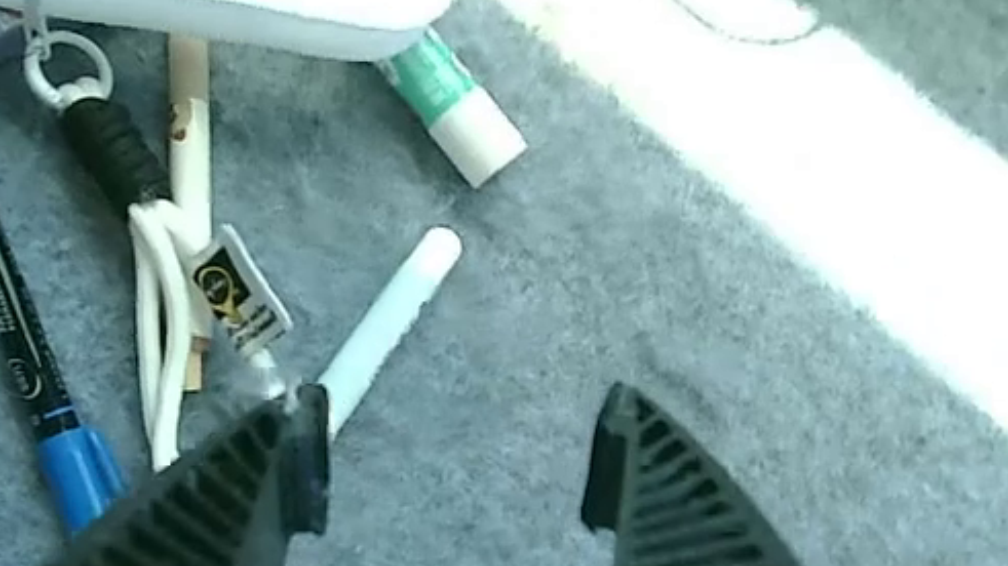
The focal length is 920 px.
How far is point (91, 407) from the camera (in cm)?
23.5
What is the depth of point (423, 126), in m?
0.27
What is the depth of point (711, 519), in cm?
9.8
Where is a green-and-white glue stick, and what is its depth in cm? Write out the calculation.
Location: (471, 128)
Edge pixels: (427, 126), (477, 86)
Span in the image = sqrt((477 - 427)**2 + (126 - 86)**2) = 64 px
Real span ~ 1.7 cm
Distance from the camera = focal length * real span / span in the image = 920 * 1.7 / 64 = 24.4 cm
